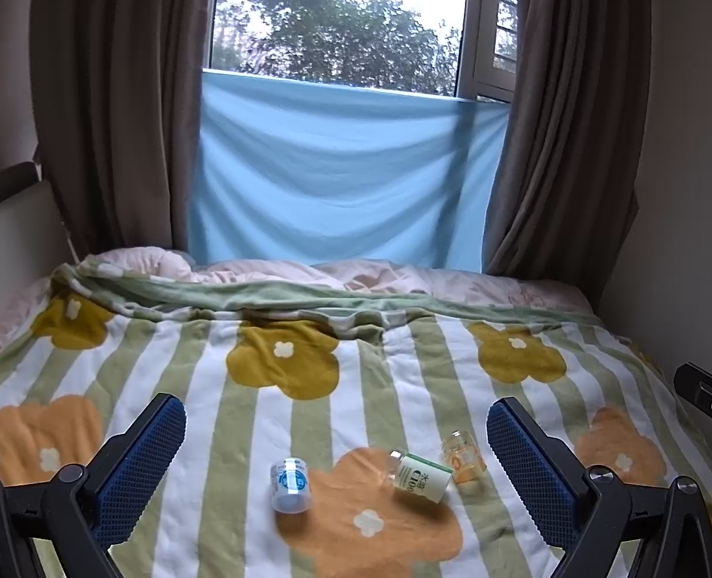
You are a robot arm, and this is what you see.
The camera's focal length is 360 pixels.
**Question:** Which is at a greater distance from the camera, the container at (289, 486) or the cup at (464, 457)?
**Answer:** the cup

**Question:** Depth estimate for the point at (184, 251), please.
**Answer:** 1.043 m

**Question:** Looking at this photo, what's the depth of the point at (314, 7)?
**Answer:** 0.814 m

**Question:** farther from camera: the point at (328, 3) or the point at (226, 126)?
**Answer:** the point at (226, 126)

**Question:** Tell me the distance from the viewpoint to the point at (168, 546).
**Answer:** 0.391 m

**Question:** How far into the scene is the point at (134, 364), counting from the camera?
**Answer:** 0.706 m

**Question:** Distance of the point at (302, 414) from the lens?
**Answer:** 0.707 m

